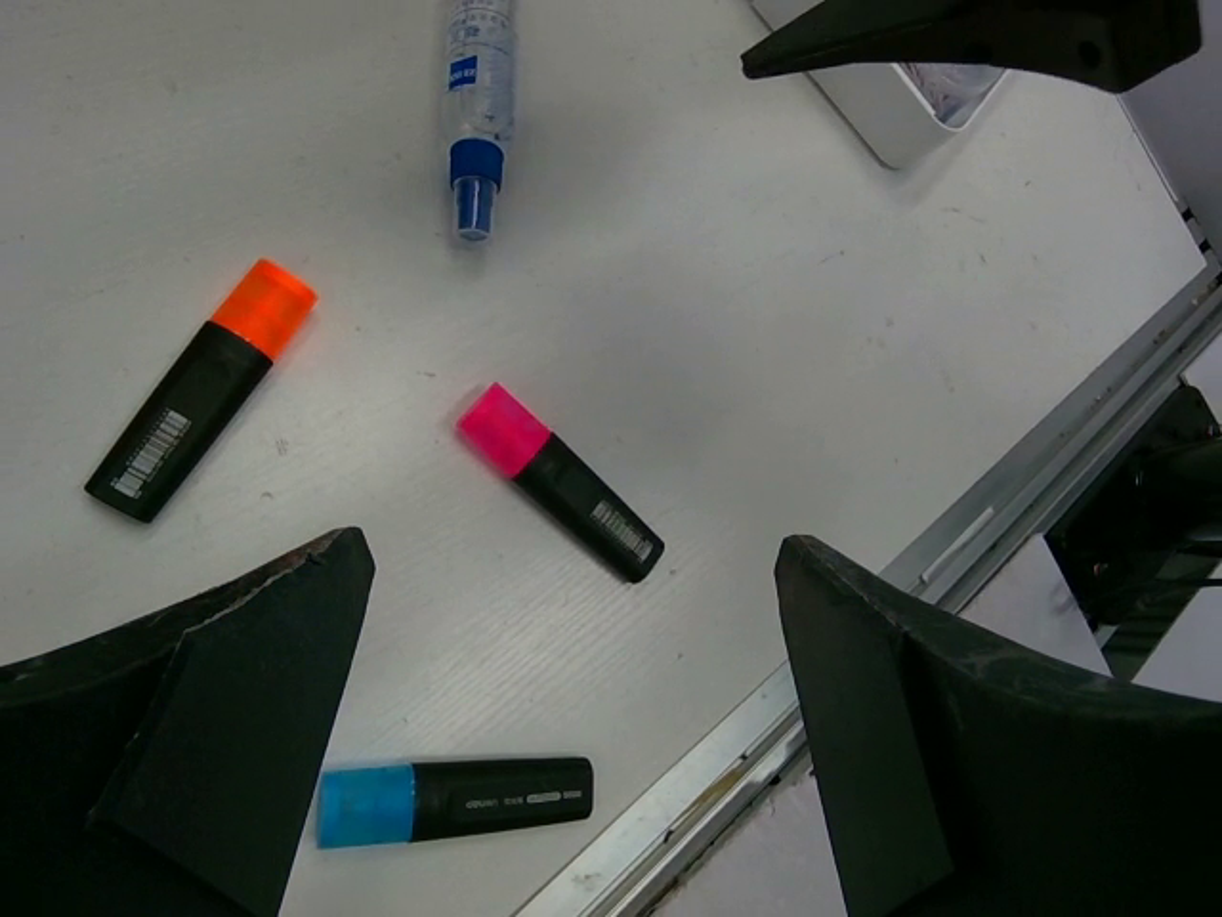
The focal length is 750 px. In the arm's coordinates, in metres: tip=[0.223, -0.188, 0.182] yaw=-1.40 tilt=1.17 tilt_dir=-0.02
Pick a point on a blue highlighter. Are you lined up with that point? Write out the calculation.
Blue highlighter: pixel (455, 799)
Spot straight below the gripper: (412, 600)
Error right in the picture ≈ 0.018 m
Error up in the picture ≈ -0.073 m
Picture right, in the arm's axes = (cos(yaw), sin(yaw)) = (cos(-1.40), sin(-1.40)) = (0.170, -0.985)
Picture up, in the arm's axes = (-sin(yaw), cos(yaw)) = (0.985, 0.170)
Move = error right · picture right + error up · picture up = 0.018 · (0.170, -0.985) + (-0.073) · (0.985, 0.170) = (-0.069, -0.030) m
Goal = tip + move = (0.223, -0.188) + (-0.069, -0.030) = (0.154, -0.218) m
Length of the move = √((-0.069)² + (-0.030)²) = 0.075 m
Lined up (within 0.02 m)? 0.075 ≥ 0.02, so no
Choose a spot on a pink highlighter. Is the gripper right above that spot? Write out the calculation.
Pink highlighter: pixel (560, 480)
Spot straight below the gripper: (412, 600)
Error right in the picture ≈ 0.055 m
Error up in the picture ≈ 0.050 m
Picture right, in the arm's axes = (cos(yaw), sin(yaw)) = (cos(-1.40), sin(-1.40)) = (0.170, -0.985)
Picture up, in the arm's axes = (-sin(yaw), cos(yaw)) = (0.985, 0.170)
Move = error right · picture right + error up · picture up = 0.055 · (0.170, -0.985) + 0.050 · (0.985, 0.170) = (0.059, -0.046) m
Goal = tip + move = (0.223, -0.188) + (0.059, -0.046) = (0.282, -0.234) m
Length of the move = √(0.059² + (-0.046)²) = 0.075 m
Lined up (within 0.02 m)? 0.075 ≥ 0.02, so no
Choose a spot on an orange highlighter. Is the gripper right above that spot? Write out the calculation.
Orange highlighter: pixel (201, 388)
Spot straight below the gripper: (412, 600)
Error right in the picture ≈ -0.082 m
Error up in the picture ≈ 0.070 m
Picture right, in the arm's axes = (cos(yaw), sin(yaw)) = (cos(-1.40), sin(-1.40)) = (0.170, -0.985)
Picture up, in the arm's axes = (-sin(yaw), cos(yaw)) = (0.985, 0.170)
Move = error right · picture right + error up · picture up = -0.082 · (0.170, -0.985) + 0.070 · (0.985, 0.170) = (0.055, 0.093) m
Goal = tip + move = (0.223, -0.188) + (0.055, 0.093) = (0.278, -0.095) m
Length of the move = √(0.055² + 0.093²) = 0.108 m
Lined up (within 0.02 m)? 0.108 ≥ 0.02, so no
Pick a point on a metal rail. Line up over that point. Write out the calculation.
Metal rail: pixel (1032, 497)
Spot straight below the gripper: (412, 600)
Error right in the picture ≈ 0.363 m
Error up in the picture ≈ 0.071 m
Picture right, in the arm's axes = (cos(yaw), sin(yaw)) = (cos(-1.40), sin(-1.40)) = (0.170, -0.985)
Picture up, in the arm's axes = (-sin(yaw), cos(yaw)) = (0.985, 0.170)
Move = error right · picture right + error up · picture up = 0.363 · (0.170, -0.985) + 0.071 · (0.985, 0.170) = (0.132, -0.345) m
Goal = tip + move = (0.223, -0.188) + (0.132, -0.345) = (0.355, -0.533) m
Length of the move = √(0.132² + (-0.345)²) = 0.369 m
Lined up before the move (within 0.02 m)? 0.369 ≥ 0.02, so no
